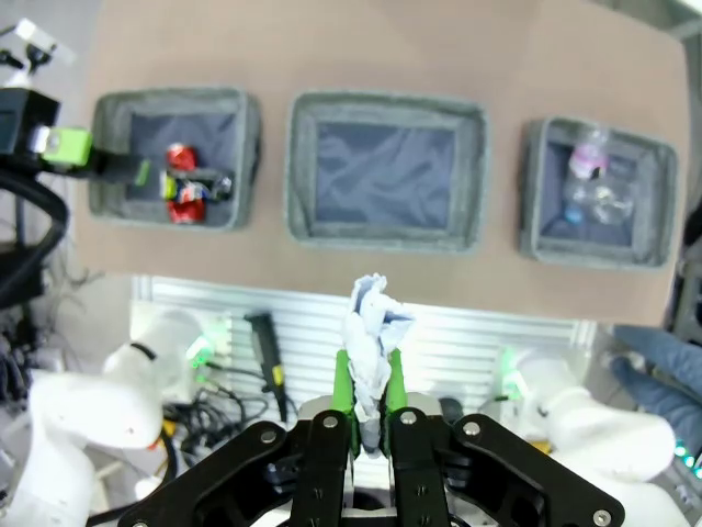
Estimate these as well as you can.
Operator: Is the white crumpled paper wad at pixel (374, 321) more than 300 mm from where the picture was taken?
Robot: no
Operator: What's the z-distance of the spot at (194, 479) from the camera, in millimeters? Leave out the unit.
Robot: 87
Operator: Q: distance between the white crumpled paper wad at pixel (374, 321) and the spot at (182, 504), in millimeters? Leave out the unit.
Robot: 77
